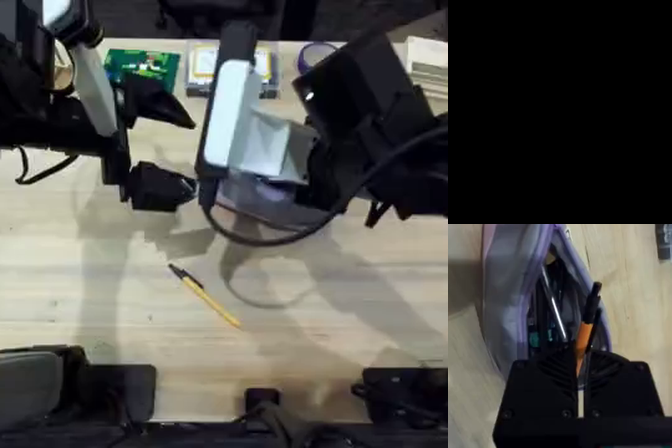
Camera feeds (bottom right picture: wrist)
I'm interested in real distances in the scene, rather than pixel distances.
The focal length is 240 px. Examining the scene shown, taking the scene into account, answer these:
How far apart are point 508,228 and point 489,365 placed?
15.9cm

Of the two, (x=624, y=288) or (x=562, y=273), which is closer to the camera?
(x=562, y=273)

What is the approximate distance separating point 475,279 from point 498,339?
0.084 m

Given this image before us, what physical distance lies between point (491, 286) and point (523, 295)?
0.138ft

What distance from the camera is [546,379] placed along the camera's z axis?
6.02 inches

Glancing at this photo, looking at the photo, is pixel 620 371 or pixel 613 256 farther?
pixel 613 256

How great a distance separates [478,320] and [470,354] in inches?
1.59

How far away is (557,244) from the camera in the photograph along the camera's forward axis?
204 millimetres

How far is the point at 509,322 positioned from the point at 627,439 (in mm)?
138

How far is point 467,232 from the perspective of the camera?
0.247 meters

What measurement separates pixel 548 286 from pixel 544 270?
0.018 metres

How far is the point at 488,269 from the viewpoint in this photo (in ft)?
0.763

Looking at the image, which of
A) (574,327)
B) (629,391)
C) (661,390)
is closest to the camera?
(629,391)

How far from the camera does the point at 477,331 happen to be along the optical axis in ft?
0.913

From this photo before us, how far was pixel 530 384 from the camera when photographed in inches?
5.89

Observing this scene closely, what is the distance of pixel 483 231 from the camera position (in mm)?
248

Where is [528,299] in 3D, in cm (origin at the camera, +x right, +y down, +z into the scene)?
(-2.7, -3.1, 20.5)

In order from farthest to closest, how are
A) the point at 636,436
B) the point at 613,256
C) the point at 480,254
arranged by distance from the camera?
the point at 613,256, the point at 480,254, the point at 636,436

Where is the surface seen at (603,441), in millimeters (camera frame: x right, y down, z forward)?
(19, 45, 102)

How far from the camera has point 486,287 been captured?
0.768 feet

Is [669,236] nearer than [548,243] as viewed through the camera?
No

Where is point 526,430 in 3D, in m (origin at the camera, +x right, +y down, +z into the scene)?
(-0.015, 0.045, 0.115)

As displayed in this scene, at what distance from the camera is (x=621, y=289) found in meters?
0.362
